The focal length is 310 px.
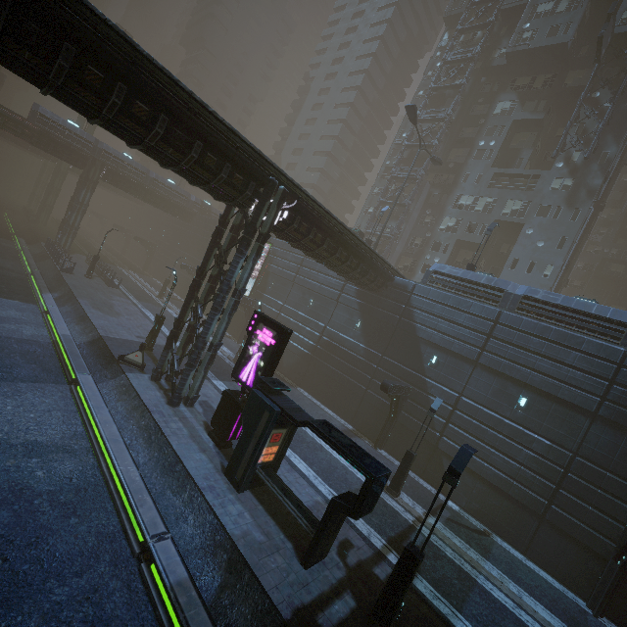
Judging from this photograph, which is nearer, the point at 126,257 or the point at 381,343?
the point at 381,343

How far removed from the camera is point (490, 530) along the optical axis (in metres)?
17.5

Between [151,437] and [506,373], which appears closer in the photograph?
[151,437]

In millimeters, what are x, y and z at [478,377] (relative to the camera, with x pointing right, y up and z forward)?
(10383, -4036, 19719)

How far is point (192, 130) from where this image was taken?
11.3m

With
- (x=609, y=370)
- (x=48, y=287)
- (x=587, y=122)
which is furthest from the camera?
(x=587, y=122)

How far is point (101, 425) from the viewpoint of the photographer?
12.4 m

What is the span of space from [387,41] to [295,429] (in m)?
67.1

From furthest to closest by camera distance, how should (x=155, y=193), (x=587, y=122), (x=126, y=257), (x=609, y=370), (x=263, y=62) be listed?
(x=263, y=62) > (x=126, y=257) > (x=155, y=193) > (x=587, y=122) > (x=609, y=370)

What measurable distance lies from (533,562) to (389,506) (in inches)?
332

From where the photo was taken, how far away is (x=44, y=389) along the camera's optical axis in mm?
14172

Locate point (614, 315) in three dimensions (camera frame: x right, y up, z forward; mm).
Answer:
(16276, -132, 16938)

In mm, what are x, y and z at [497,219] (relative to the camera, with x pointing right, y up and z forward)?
(20398, 10389, 34812)

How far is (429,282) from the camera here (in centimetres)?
2353

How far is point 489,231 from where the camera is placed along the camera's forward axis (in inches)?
950

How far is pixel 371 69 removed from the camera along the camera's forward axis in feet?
176

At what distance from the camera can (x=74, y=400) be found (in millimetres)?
14273

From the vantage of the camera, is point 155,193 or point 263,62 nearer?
point 155,193

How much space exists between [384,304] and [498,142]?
27.8 metres

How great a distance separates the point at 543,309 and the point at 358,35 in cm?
6239

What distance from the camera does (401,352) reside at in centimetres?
2314

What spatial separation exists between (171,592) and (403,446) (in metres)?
16.9

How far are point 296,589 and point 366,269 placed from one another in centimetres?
1754
